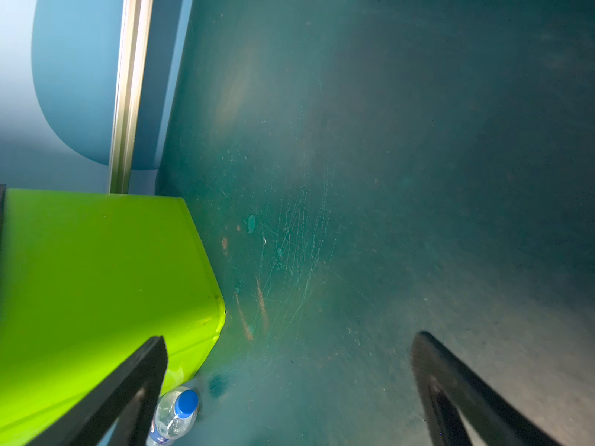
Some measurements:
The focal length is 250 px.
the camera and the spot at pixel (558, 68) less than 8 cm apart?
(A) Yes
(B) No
B

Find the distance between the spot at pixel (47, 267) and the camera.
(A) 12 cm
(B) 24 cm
B

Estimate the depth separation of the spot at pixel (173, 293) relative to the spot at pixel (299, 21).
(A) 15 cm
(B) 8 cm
B

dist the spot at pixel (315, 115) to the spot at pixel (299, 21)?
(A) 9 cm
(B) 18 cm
A

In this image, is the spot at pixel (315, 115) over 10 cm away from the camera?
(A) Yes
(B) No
A

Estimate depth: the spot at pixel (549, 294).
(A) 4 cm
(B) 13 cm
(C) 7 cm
B

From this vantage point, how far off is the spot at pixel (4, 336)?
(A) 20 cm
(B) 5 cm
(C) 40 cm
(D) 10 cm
A

